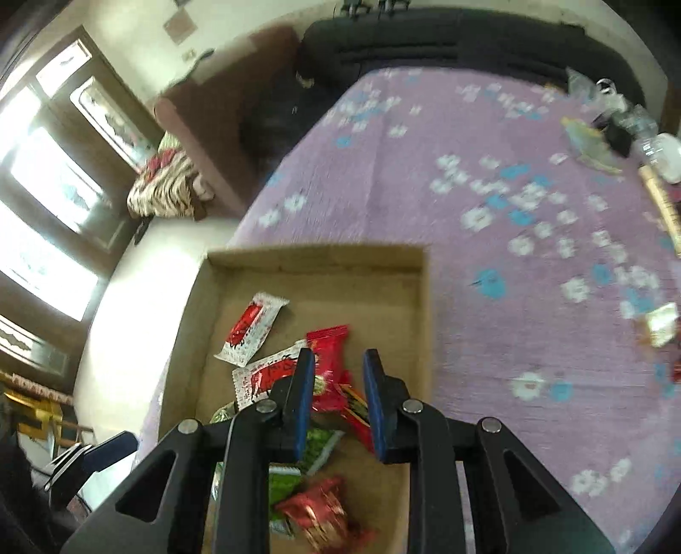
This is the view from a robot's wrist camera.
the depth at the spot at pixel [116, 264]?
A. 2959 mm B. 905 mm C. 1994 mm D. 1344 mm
C.
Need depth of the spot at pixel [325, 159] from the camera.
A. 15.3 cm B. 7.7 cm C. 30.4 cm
C.
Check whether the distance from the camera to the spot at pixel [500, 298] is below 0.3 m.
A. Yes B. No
A.
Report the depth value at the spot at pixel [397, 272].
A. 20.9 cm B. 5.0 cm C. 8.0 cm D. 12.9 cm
A.
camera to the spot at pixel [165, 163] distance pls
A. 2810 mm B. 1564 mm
B.
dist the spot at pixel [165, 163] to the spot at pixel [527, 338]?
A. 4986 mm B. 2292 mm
B.
